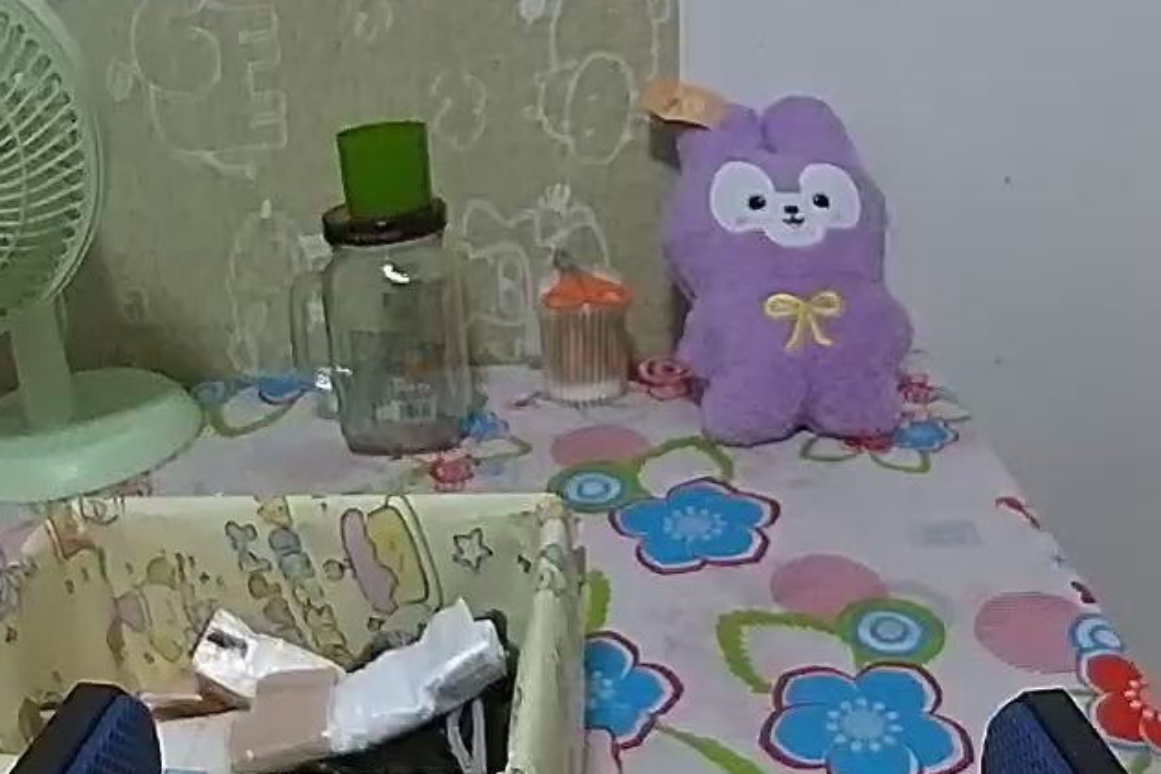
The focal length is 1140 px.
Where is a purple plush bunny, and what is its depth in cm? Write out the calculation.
Location: (796, 331)
Endpoints: (683, 287), (882, 260)
Size in pixels = √((882 − 683)² + (287 − 260)²) = 201 px
Actual size ≈ 11.9 cm
Depth = focal length × actual size ÷ size in pixels = 1140 × 11.9 ÷ 201 = 67.5 cm
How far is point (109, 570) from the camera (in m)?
0.41
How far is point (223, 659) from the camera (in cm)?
34.2
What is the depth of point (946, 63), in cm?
70.4
